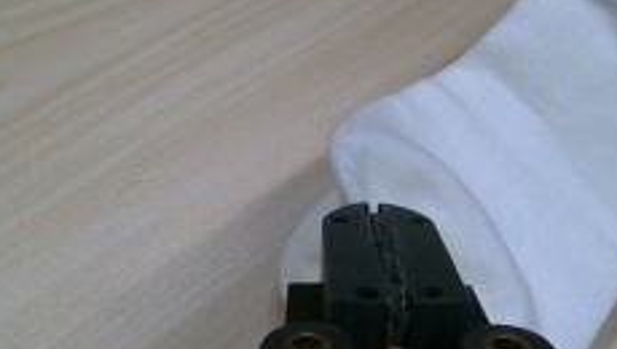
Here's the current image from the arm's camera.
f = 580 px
<question>At what distance from the camera does the cloth at (564, 159) appear?</question>
<answer>16.8 centimeters</answer>
<question>At what distance from the camera does the spot at pixel (28, 30) appear?</question>
<answer>21.1 centimeters</answer>
<question>At what distance from the camera does the spot at pixel (71, 116) appear?</question>
<answer>19.2 centimeters</answer>
<question>At what distance from the camera does the spot at pixel (194, 347) appear?</question>
<answer>15.4 centimeters</answer>
<question>At what distance from the camera does the spot at pixel (154, 202) appear?</question>
<answer>17.9 centimeters</answer>
<question>At what distance from the camera does the spot at pixel (500, 339) appear?</question>
<answer>6.7 centimeters</answer>
<question>Looking at this photo, what's the depth of the spot at pixel (599, 132)?</question>
<answer>18.6 centimeters</answer>
<question>Find the distance between the spot at pixel (218, 148) and the camera.</question>
<answer>19.4 centimeters</answer>
